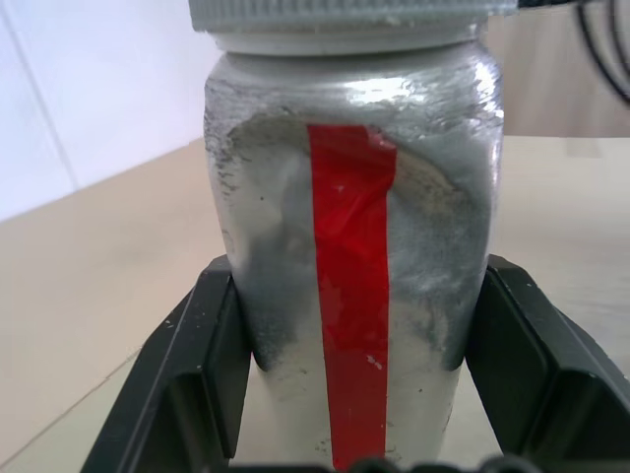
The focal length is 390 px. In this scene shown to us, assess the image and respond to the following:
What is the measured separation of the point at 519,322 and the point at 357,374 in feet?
0.097

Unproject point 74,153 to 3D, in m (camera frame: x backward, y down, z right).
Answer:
(-0.591, -0.131, -0.370)

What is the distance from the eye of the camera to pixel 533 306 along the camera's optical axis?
2.60 inches

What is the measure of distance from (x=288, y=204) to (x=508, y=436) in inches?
2.25

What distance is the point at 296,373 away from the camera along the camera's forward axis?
75mm

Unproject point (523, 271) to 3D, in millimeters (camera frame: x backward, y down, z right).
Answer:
(-76, 7, 41)

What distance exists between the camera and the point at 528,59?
791 mm

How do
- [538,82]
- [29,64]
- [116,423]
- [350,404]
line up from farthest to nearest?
[538,82], [29,64], [350,404], [116,423]

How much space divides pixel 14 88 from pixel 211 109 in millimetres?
615

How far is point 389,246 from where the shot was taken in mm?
59

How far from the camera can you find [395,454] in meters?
0.086

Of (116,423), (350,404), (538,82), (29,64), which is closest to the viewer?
(116,423)

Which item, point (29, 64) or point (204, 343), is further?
point (29, 64)

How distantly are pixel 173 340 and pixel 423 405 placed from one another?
52 mm

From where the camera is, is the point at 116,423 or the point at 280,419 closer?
the point at 116,423

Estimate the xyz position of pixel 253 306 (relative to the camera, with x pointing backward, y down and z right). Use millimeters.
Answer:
(-72, 13, -11)

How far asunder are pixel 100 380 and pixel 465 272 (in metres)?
0.274

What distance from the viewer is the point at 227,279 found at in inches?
2.99

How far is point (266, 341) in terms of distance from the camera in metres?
0.075

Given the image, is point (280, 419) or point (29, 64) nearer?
point (280, 419)

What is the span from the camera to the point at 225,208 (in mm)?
66

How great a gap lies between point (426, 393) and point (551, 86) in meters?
0.926

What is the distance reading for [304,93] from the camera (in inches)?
2.16
